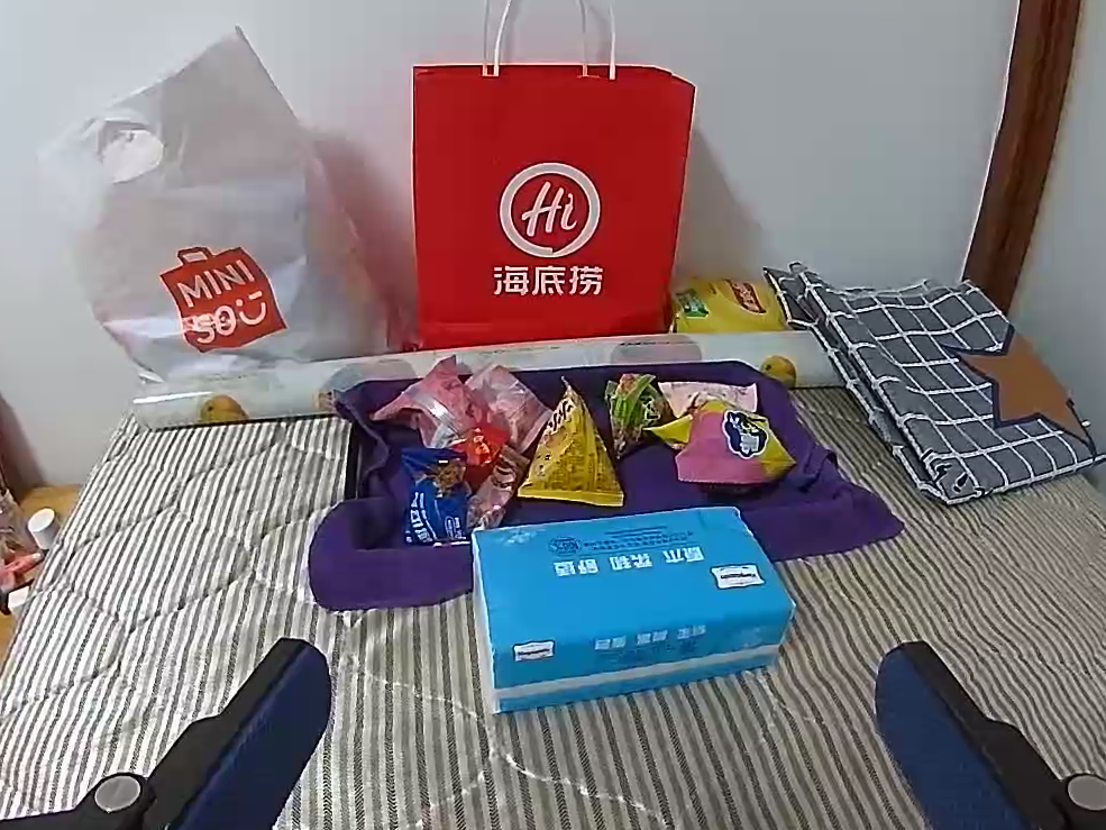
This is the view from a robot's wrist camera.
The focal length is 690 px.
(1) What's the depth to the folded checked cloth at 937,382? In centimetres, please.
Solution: The depth is 61.3 cm.
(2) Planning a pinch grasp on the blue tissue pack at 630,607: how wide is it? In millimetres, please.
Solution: 94 mm or so.
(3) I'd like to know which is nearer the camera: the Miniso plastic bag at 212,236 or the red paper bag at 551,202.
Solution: That's the Miniso plastic bag.
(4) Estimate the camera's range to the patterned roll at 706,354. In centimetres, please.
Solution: The camera is 60.9 cm from the patterned roll at 706,354.
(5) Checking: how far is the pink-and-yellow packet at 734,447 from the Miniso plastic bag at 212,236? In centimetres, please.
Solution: About 42.1 cm.
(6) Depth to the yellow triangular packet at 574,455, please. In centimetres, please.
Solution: I'd estimate 46.9 cm.
